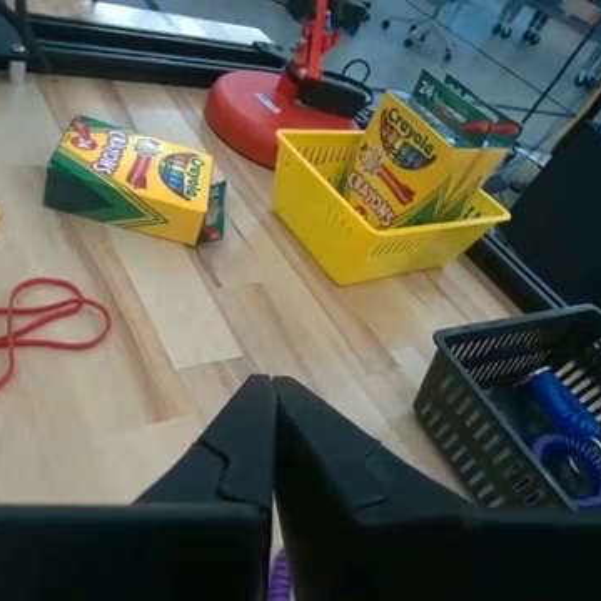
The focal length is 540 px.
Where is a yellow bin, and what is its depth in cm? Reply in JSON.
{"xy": [363, 252], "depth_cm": 33.7}
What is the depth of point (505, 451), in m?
0.244
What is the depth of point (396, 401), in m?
0.307
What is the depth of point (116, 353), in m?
0.269
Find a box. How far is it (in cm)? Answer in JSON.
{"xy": [129, 181], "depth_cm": 32.7}
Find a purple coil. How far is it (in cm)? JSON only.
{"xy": [553, 443], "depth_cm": 30.4}
